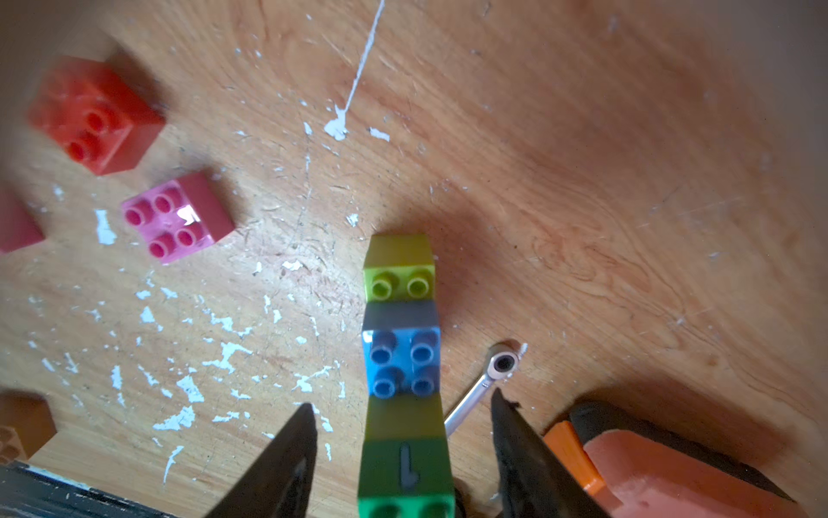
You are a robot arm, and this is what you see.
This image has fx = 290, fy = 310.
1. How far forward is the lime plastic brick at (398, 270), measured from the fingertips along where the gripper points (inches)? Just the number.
1.8
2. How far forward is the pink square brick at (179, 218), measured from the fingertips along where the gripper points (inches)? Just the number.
2.6
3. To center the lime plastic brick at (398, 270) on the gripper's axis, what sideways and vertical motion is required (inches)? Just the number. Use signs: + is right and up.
(-0.2, 1.0)
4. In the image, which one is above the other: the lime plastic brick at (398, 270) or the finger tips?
the lime plastic brick at (398, 270)
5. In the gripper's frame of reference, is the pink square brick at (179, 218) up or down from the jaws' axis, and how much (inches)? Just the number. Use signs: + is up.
1.6
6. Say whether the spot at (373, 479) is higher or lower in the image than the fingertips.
lower
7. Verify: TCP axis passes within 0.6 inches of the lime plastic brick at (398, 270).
no
